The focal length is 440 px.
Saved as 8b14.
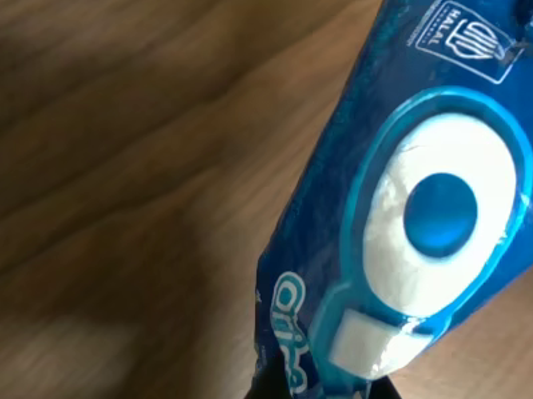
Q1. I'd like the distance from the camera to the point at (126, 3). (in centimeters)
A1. 16.6cm

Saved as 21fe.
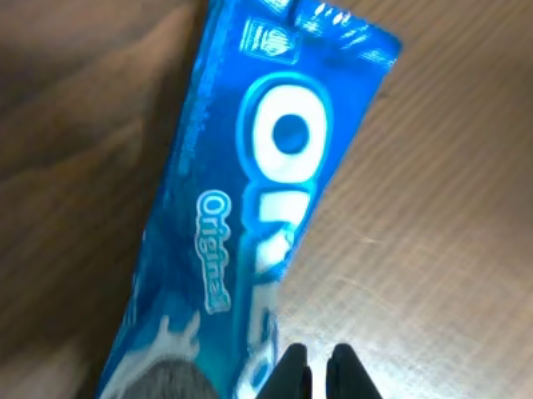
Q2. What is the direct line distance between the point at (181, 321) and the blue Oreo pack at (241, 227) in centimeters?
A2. 3.0cm

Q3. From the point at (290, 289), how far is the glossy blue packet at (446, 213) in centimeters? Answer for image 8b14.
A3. 3.0cm

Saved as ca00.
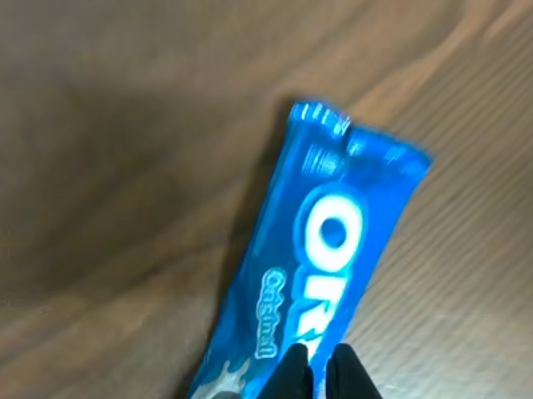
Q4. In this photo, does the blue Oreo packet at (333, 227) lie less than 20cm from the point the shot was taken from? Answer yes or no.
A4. Yes

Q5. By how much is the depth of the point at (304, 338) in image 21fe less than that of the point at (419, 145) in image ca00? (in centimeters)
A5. 5.4cm

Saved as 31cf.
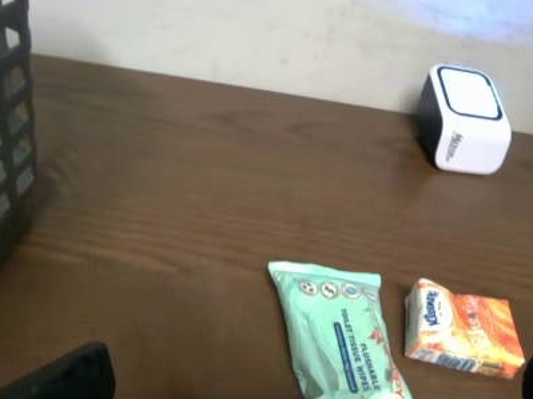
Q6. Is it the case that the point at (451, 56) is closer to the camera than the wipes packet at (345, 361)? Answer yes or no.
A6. No

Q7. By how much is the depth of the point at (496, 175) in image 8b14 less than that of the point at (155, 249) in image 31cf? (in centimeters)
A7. 28.4cm

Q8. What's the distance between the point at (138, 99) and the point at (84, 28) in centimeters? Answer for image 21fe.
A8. 2.6cm

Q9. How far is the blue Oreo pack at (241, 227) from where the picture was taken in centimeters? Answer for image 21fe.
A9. 11.8cm

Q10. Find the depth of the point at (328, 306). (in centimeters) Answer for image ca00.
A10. 15.6cm

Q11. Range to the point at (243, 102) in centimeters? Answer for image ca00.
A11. 20.4cm

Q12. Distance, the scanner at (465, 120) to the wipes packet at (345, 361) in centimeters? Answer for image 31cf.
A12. 33.7cm

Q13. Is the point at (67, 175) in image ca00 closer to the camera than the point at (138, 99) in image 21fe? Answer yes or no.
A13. No

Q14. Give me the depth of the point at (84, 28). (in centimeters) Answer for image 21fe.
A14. 14.3cm

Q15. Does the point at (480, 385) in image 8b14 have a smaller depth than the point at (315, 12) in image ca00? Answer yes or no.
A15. Yes

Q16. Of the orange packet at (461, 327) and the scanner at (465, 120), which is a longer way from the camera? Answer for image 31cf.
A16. The scanner

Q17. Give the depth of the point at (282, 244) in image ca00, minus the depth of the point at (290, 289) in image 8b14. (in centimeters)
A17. 8.6cm

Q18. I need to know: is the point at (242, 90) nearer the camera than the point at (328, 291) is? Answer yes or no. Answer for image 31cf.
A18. No

